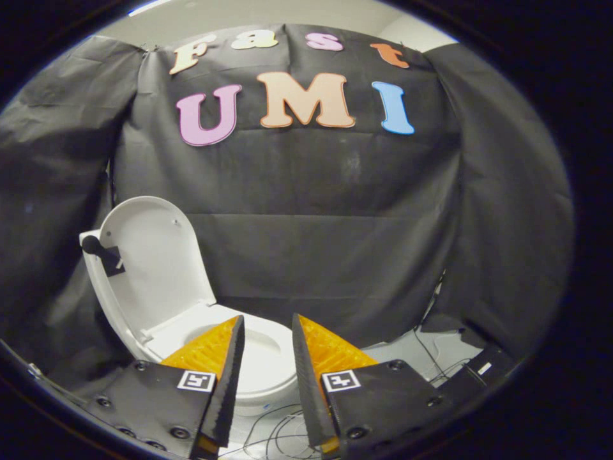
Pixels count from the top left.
The estimated depth of the toilet lid at pixel column 155, row 268 from the camera is 0.438 m.
Seen from the camera, of the small black knob at pixel column 98, row 248 and pixel column 101, row 176 the further one is pixel column 101, row 176.
The distance from the camera to pixel column 151, row 103 is 0.587 m.
The camera sees pixel column 255, row 142 at a depth of 0.686 m.
The estimated depth of pixel column 246, row 84 from the camera is 0.595 m.
By my estimate, pixel column 371, row 121 is 0.661 m from the camera.
From the viewpoint of this photo, pixel column 381, row 326 is 0.825 m away.
The distance between the lens and pixel column 184, row 298 is 0.522 m.
